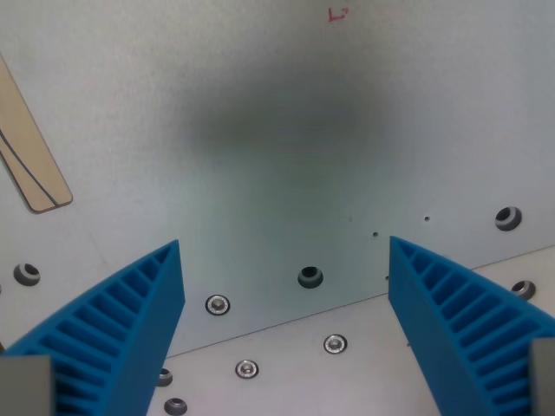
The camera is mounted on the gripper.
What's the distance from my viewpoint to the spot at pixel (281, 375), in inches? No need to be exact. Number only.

16

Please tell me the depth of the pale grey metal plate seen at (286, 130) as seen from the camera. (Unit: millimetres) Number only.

334

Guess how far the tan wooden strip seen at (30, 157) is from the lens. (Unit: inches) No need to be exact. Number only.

13

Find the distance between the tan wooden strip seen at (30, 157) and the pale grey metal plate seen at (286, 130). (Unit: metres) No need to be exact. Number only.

0.16

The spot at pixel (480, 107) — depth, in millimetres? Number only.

332

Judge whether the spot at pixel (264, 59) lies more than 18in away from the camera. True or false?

false

